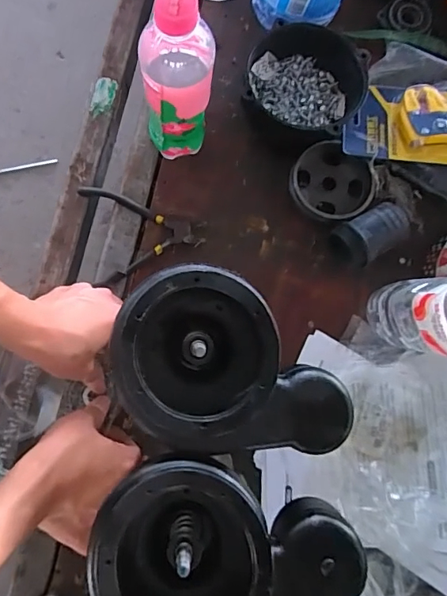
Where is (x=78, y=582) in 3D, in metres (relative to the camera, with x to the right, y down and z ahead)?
(-0.144, 0.268, 0.495)

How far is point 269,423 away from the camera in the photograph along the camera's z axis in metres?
0.34

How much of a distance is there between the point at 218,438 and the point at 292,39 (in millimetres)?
418

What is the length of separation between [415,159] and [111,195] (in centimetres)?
33.6

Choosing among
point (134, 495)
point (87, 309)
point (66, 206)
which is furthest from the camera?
point (66, 206)

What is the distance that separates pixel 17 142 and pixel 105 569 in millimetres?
1330

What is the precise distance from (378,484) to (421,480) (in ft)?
0.15

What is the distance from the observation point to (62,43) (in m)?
1.35

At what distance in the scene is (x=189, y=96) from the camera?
36.0 centimetres

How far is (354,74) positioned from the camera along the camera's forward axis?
0.51 meters

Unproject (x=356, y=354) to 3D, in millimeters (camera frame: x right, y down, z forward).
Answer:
(138, 53, 528)

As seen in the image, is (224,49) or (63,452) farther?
(224,49)

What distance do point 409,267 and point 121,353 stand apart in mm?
366

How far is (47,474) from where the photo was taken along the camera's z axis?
0.36 metres

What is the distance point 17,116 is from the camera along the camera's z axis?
51.95 inches

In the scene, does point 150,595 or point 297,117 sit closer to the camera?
point 150,595

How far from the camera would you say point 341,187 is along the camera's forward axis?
53.8 centimetres

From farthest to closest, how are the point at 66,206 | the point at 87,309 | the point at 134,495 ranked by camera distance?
1. the point at 66,206
2. the point at 87,309
3. the point at 134,495

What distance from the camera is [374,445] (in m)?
0.52

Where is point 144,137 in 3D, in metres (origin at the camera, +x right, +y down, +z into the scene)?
(-0.093, -0.190, 0.513)

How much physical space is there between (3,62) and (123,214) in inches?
47.28

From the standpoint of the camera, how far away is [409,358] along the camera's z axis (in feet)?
1.74
